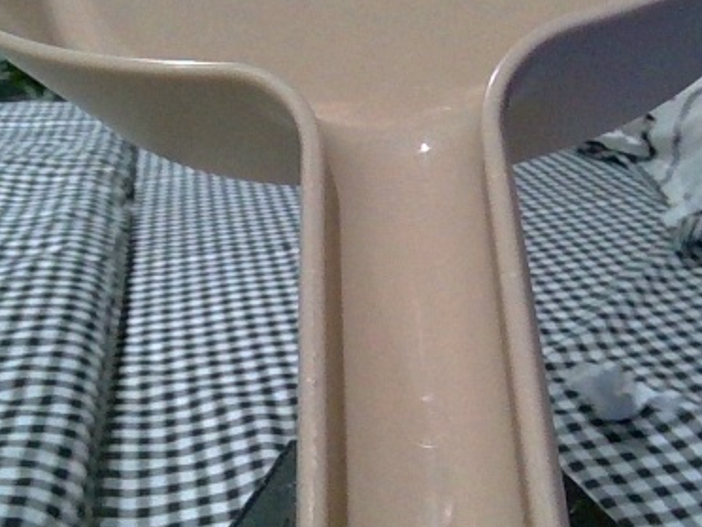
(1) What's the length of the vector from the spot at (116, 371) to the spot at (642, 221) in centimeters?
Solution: 65.9 cm.
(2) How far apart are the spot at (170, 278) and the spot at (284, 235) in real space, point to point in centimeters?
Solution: 17.2 cm.
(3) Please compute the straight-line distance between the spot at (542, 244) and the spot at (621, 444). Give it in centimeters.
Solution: 39.3 cm.
